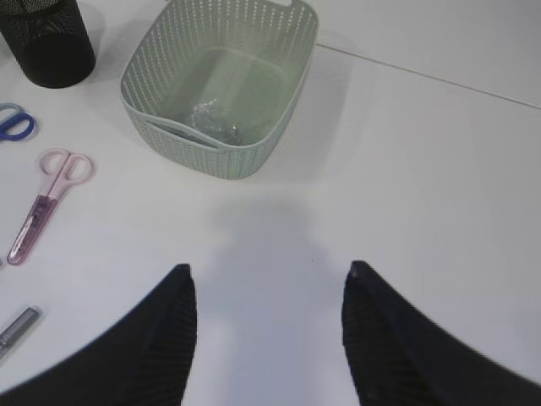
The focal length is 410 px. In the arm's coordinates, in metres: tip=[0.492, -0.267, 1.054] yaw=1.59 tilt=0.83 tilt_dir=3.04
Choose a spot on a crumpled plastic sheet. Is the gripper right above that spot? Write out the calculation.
Crumpled plastic sheet: pixel (215, 121)
Spot straight below the gripper: (223, 333)
Offset right in the image ≈ -0.016 m
Offset up in the image ≈ 0.225 m
Image right, in the arm's axes = (cos(yaw), sin(yaw)) = (cos(1.59), sin(1.59)) = (-0.019, 1.000)
Image up, in the arm's axes = (-sin(yaw), cos(yaw)) = (-1.000, -0.019)
Move = offset right × image right + offset up × image up = -0.016 × (-0.019, 1.000) + 0.225 × (-1.000, -0.019) = (-0.225, -0.020) m
Target = tip + move = (0.492, -0.267) + (-0.225, -0.020) = (0.267, -0.287) m
Distance to move = √((-0.225)² + (-0.020)²) = 0.226 m
Lined up (within 0.02 m)? 0.226 ≥ 0.02, so no
